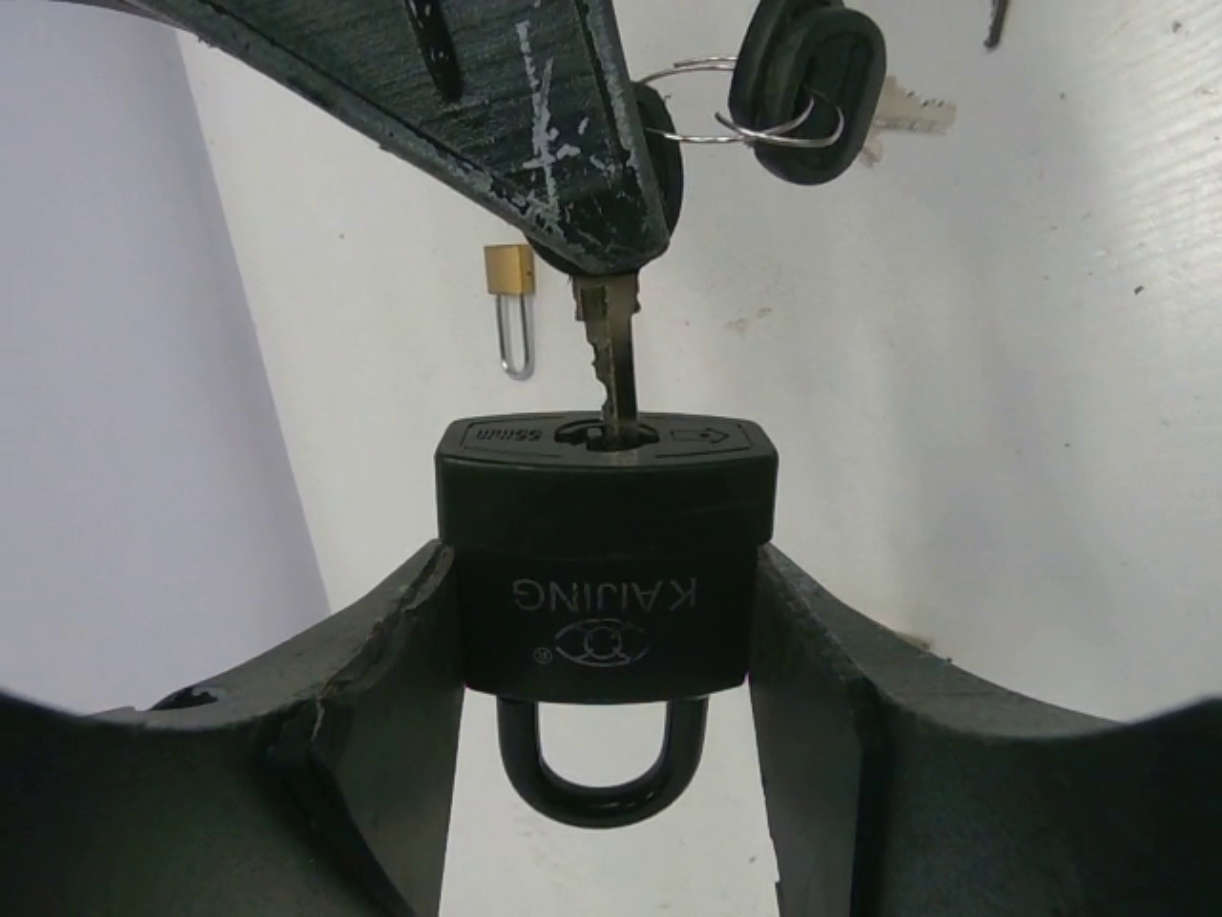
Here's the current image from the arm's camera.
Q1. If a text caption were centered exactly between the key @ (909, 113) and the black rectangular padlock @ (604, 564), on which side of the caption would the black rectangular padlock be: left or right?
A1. left

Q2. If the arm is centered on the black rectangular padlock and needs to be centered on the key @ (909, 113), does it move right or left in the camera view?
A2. right

